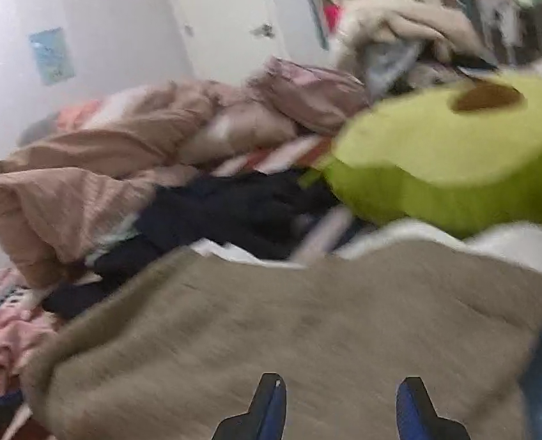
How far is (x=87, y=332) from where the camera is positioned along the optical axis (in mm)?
331

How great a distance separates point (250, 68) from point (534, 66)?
2.654 metres

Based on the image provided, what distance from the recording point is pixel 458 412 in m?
0.161

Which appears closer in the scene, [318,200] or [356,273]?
[356,273]

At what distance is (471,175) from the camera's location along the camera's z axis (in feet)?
1.062

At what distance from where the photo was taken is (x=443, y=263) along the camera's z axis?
25.0 cm

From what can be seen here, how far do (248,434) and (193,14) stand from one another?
3742 millimetres

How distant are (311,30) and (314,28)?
0.109 feet

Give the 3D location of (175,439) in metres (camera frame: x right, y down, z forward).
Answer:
(-0.072, 0.147, 0.237)

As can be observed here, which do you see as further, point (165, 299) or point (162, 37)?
point (162, 37)

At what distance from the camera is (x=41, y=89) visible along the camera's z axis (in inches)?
87.43

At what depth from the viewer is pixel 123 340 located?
1.086 ft

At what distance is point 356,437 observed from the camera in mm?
184

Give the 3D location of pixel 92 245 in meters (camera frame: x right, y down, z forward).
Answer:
(-0.330, 0.035, 0.674)

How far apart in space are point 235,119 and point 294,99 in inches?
6.68

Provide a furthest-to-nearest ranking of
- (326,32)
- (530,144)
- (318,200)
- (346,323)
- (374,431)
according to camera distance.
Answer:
(326,32), (318,200), (530,144), (346,323), (374,431)

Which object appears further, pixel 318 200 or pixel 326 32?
pixel 326 32

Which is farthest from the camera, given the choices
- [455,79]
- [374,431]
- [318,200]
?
[455,79]

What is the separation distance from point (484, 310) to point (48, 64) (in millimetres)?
2900

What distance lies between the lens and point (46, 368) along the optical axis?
0.306m

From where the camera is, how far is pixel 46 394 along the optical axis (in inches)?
11.62

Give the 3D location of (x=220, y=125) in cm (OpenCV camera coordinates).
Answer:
(-14.1, -25.7, 104.1)

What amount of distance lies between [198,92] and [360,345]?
0.967 metres
